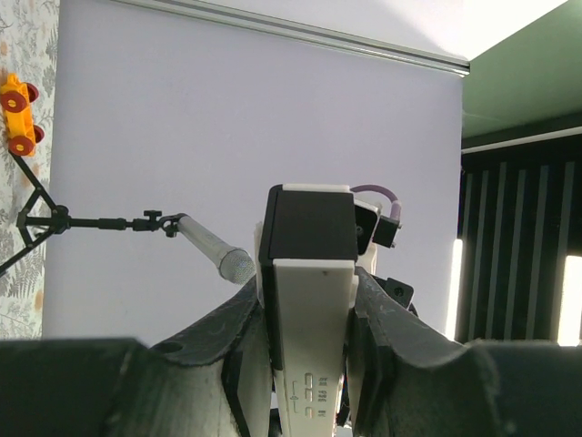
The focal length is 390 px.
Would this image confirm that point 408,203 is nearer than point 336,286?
No

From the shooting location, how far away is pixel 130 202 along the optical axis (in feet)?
2.75

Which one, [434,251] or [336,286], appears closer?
[336,286]

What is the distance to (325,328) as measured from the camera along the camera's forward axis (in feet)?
0.35

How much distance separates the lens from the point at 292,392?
0.435 ft

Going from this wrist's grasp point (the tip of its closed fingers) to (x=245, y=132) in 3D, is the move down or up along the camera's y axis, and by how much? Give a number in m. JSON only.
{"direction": "up", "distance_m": 0.213}

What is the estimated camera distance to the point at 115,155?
830mm

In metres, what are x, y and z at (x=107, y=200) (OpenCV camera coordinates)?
(-0.373, -0.036, 0.828)

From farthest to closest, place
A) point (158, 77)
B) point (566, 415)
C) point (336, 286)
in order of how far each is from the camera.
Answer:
point (158, 77) → point (336, 286) → point (566, 415)

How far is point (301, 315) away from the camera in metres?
0.10

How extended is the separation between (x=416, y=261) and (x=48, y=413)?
102.2cm

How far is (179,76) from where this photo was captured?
2.809ft

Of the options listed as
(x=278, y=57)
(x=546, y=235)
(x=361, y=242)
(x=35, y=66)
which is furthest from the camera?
(x=546, y=235)

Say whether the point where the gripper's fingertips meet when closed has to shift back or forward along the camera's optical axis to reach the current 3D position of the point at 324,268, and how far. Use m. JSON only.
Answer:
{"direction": "back", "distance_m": 0.056}

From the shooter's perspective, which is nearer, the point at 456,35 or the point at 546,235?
the point at 456,35

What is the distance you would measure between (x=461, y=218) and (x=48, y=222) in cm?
256.3

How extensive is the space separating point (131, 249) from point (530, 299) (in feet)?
6.95

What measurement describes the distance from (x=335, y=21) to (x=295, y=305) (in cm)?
90.7

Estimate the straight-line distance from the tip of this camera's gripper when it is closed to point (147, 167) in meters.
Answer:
0.77

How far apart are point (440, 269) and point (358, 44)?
602 mm

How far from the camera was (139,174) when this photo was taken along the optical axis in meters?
0.84

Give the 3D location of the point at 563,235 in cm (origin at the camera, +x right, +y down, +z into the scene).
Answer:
(142.0, 8.7, 191.9)

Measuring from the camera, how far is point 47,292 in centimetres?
80.2

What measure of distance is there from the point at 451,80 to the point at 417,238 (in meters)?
0.43

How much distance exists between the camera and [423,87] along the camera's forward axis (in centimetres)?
99.1

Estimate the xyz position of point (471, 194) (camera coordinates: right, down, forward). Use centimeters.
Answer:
(124.5, -16.6, 260.1)

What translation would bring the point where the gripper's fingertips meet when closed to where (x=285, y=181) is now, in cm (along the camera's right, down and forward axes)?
(-1.9, -10.6, 76.8)
